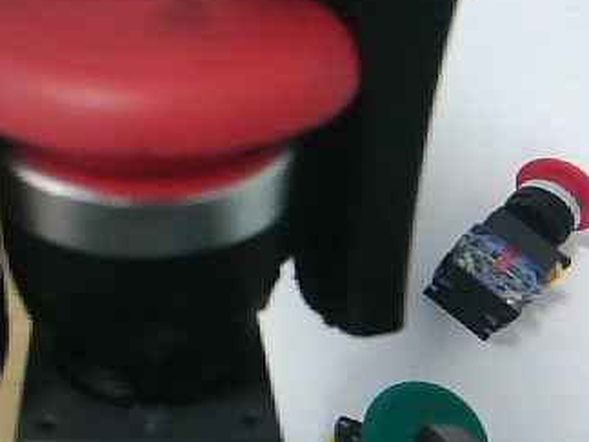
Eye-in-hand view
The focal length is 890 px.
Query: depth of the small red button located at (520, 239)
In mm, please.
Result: 379 millimetres
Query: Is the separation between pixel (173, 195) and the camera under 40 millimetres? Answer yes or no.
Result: no
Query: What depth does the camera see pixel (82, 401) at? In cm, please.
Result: 9.0 centimetres
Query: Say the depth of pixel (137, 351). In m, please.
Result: 0.085 metres
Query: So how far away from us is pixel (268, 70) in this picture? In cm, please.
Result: 7.4 centimetres
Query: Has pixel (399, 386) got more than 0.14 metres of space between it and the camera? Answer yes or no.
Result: yes
